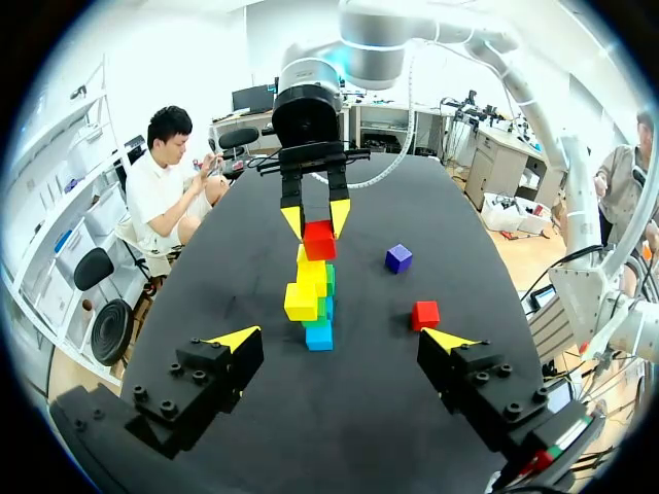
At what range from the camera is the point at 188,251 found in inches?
15.44

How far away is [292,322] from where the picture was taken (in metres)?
0.289

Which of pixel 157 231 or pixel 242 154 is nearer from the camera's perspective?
pixel 157 231

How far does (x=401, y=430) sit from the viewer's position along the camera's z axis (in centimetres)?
17.9

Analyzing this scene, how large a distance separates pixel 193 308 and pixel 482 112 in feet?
7.958

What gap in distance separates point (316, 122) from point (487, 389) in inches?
9.74

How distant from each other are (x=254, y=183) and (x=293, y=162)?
1.361ft

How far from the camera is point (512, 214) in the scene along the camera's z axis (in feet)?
4.767

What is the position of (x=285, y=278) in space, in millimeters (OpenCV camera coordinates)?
(-88, 44, 345)

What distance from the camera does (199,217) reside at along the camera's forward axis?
102.0 centimetres

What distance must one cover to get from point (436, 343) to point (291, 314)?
16.3 centimetres

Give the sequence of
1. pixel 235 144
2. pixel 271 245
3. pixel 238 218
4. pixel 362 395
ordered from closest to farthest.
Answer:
1. pixel 362 395
2. pixel 271 245
3. pixel 238 218
4. pixel 235 144

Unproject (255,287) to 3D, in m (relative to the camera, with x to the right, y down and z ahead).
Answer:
(-0.136, 0.059, 0.331)

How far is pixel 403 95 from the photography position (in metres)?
2.182

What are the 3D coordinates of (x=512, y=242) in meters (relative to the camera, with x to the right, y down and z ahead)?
(1.556, -0.083, 1.499)

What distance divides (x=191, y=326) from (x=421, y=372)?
0.346 meters

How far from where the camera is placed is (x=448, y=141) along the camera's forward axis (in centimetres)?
226.4

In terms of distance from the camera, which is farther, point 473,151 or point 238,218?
point 473,151

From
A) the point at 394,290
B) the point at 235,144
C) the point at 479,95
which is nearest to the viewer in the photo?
the point at 394,290

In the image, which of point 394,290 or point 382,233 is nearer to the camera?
point 394,290

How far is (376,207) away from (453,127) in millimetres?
2492

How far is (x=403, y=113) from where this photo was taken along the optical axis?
2.400 m

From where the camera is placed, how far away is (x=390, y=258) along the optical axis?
342 mm
